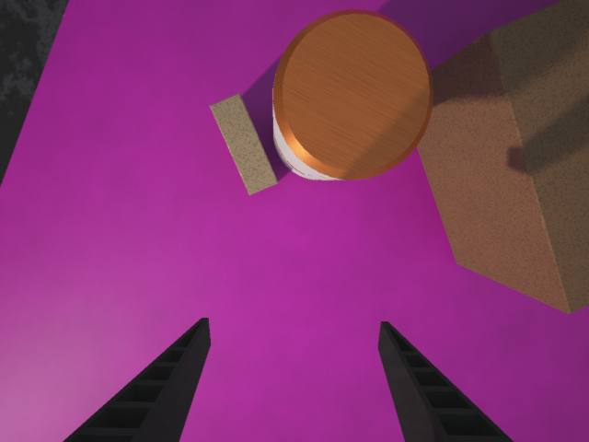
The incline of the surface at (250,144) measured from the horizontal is 0 degrees.
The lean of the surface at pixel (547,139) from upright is 90 degrees.
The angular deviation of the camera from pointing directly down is 9 degrees.
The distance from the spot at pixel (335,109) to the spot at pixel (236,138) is 3 inches.
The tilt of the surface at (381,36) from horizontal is 0 degrees.
